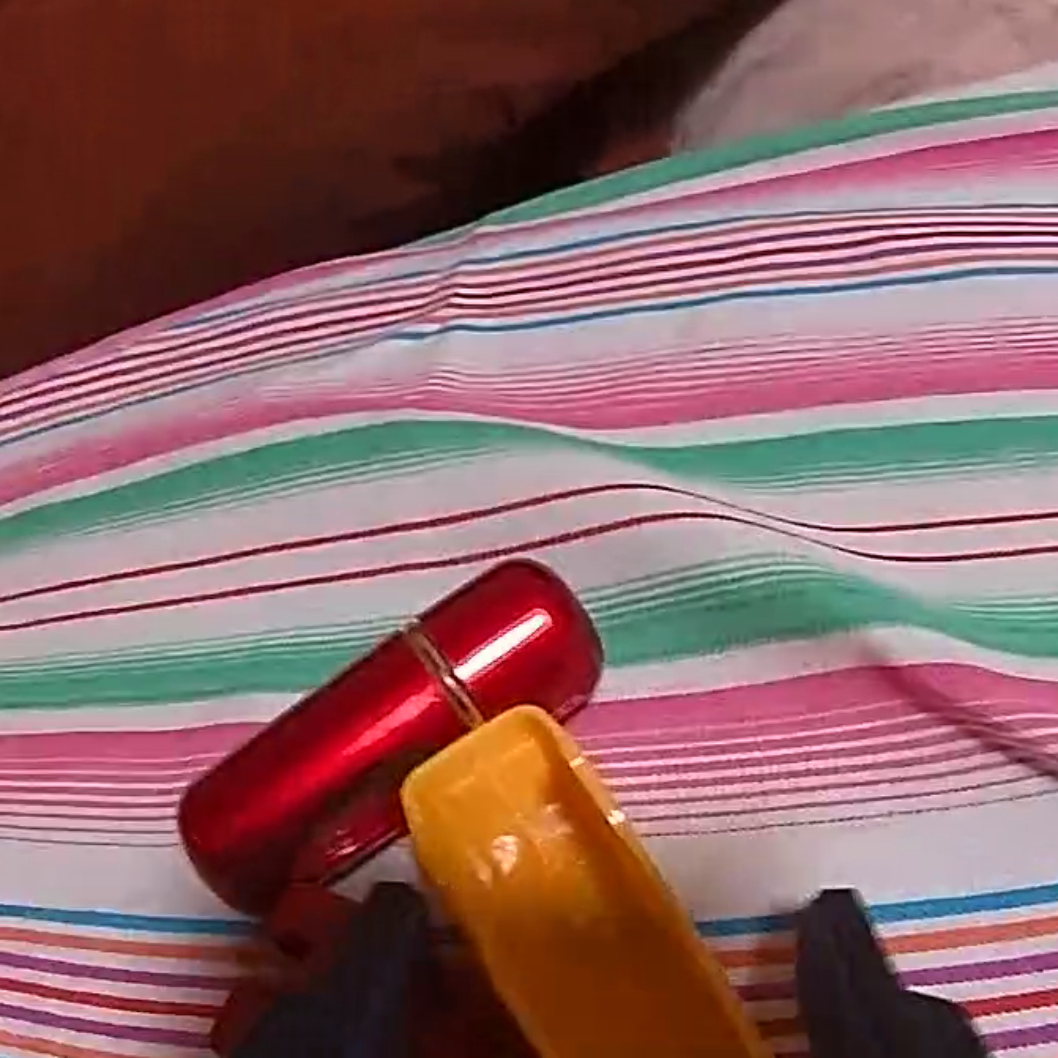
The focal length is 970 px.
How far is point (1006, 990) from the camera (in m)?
0.114
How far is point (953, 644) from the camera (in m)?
0.138
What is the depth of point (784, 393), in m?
0.183
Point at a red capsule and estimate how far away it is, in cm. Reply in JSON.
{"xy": [380, 737], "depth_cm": 13.3}
